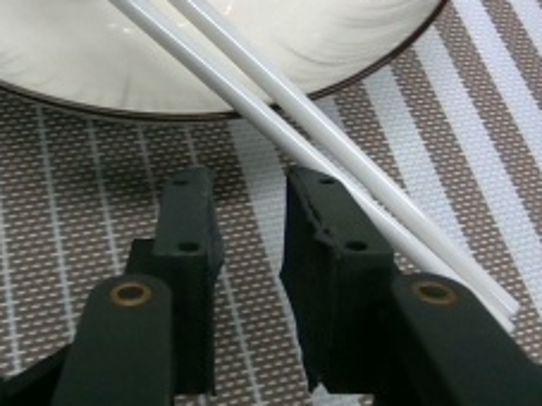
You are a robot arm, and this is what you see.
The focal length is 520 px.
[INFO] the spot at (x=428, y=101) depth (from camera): 16.5 cm
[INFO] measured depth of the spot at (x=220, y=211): 13.6 cm
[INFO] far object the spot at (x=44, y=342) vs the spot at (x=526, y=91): The spot at (x=526, y=91)
